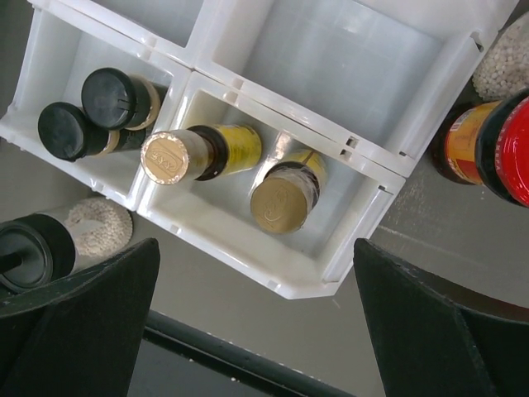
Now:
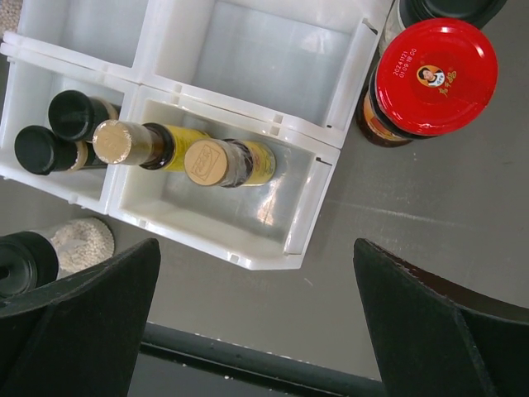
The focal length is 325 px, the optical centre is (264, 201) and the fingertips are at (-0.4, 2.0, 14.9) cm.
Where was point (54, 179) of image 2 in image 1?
[78, 162]
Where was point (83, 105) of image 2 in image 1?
[124, 90]
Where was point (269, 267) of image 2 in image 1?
[305, 295]
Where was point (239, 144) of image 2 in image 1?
[307, 172]
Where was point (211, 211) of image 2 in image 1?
[244, 215]
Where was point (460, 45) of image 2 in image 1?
out of view
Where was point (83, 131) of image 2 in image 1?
[120, 120]
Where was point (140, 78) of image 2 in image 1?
[194, 62]
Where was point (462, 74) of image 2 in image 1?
out of view
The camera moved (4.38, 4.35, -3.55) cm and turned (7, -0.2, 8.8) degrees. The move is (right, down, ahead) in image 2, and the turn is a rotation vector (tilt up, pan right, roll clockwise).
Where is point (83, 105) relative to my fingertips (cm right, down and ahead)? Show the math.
Match in image 1: (124, 90)
Lens distortion: small
With the camera's turn undone = (124, 90) rotated by (-7, 0.2, -8.8) degrees = (118, 154)
Shift in y = 154 − 105 = 49 px
Pixels from centre = 154 − 201 = -47 px
Depth = (focal length × move down − pixels from centre × move ahead) / shift = (325 × 4.35 − (-47) × (-3.55)) / 49 = (1413.75 − 166.85) / 49 = 1246.9 / 49 = 25.4 cm
Right of the camera ≈ -14.4 cm
Down from the camera ≈ -7.5 cm
Offset = (right, down, depth) − fingertips = (-14.4, -7.5, 25.4) − (-0.4, 2.0, 14.9) = (-14.0, -9.5, 10.5) cm
Would closing now pinch that exact spot? no
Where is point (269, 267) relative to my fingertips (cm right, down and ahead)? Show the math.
Match in image 1: (305, 295)
Lens distortion: small
With the camera's turn undone = (305, 295) rotated by (-7, 0.2, -8.8) degrees = (326, 332)
Shift in y = 332 − 267 = 65 px
Pixels from centre = 332 − 201 = 131 px
Depth = (focal length × move down − pixels from centre × move ahead) / shift = (325 × 4.35 − 131 × (-3.55)) / 65 = (1413.75 − (-465.05)) / 65 = 1878.8 / 65 = 28.9 cm
Right of the camera = (x − centre x) × depth / focal length = (269 − 264) × 28.9 / 325 = 0.4 cm
Down from the camera = (y − centre y) × depth / focal length = (267 − 201) × 28.9 / 325 = 5.9 cm
Offset = (right, down, depth) − fingertips = (0.4, 5.9, 28.9) − (-0.4, 2.0, 14.9) = (0.8, 3.9, 14.0) cm
Would closing now pinch that exact spot? no
